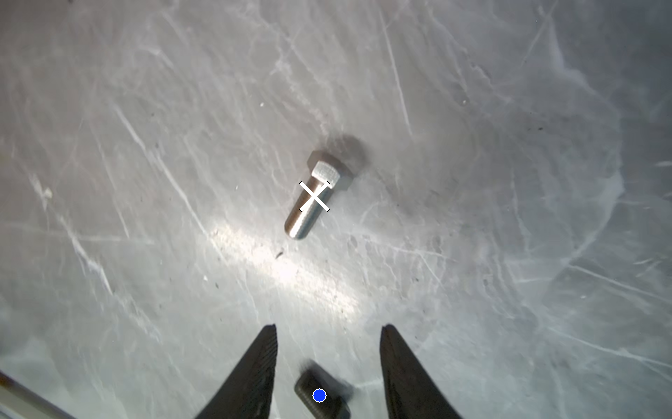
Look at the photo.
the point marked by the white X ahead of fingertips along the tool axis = 59 millimetres
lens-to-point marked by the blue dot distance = 171 millimetres
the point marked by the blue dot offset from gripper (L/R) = 5 millimetres to the left
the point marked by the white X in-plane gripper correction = 6 millimetres to the left / 31 millimetres up
